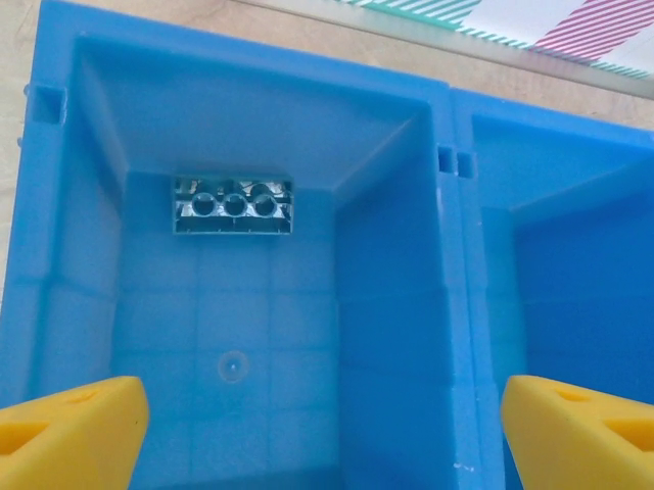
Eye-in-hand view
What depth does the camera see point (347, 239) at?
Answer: about 23.9 cm
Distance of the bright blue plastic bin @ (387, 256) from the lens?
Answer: about 19.4 cm
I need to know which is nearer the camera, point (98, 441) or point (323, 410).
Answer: point (98, 441)
